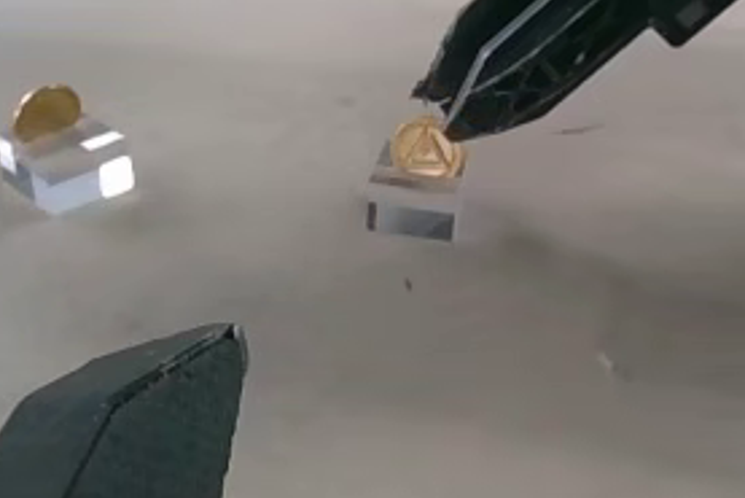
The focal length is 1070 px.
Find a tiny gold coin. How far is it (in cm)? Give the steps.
Position in the image: (420, 146)
Edge pixels: (391, 146), (461, 146)
Apparent size = 461 − 391 = 70 px
Real size ≈ 2.2 cm
Distance = focal length × real size ÷ apparent size = 1070 × 2.2 ÷ 70 = 33.6 cm
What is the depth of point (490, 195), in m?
0.365
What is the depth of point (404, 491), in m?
0.253
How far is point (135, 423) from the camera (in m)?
0.078
